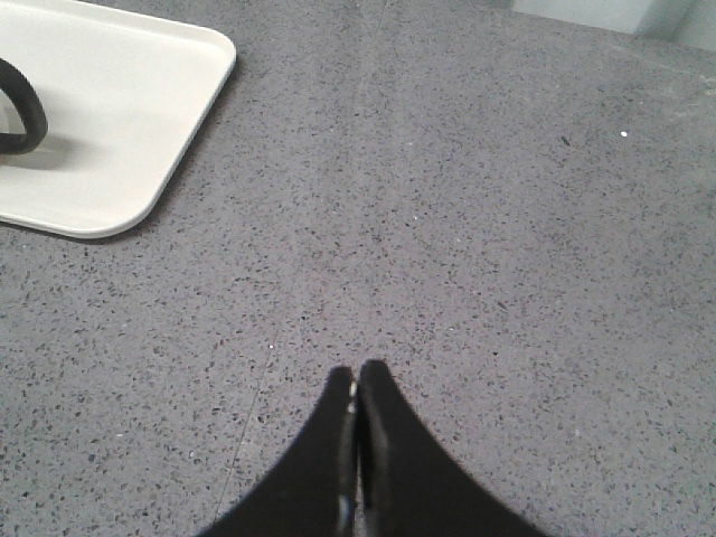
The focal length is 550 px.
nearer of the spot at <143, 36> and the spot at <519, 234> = spot at <519, 234>
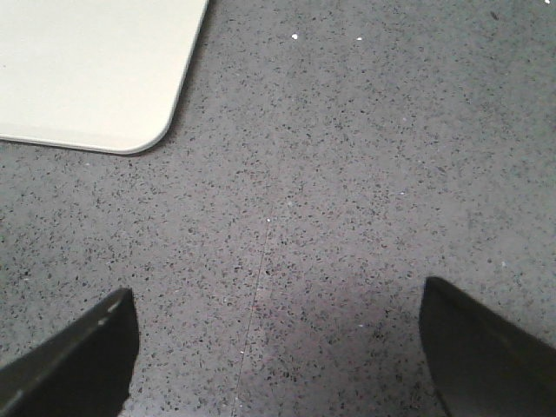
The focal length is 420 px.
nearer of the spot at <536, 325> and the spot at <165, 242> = spot at <536, 325>
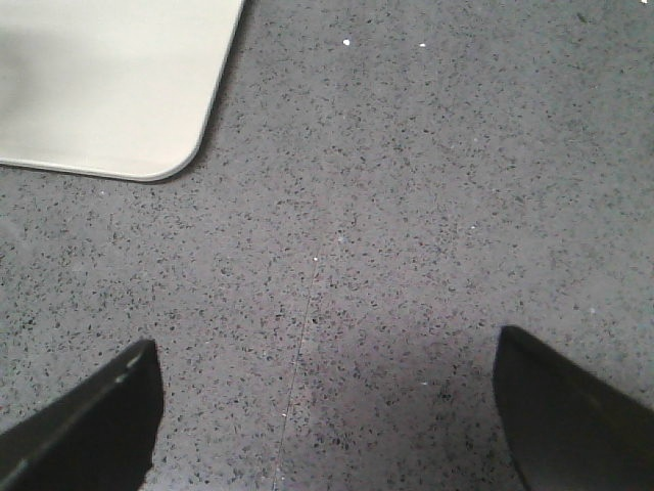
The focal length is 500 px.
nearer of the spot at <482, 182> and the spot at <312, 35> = spot at <482, 182>
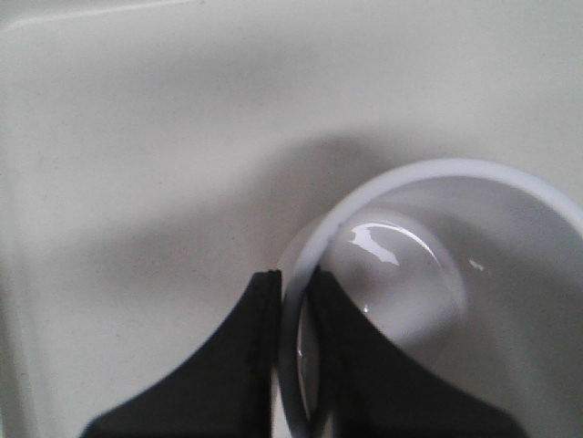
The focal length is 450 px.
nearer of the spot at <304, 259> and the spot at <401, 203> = spot at <304, 259>
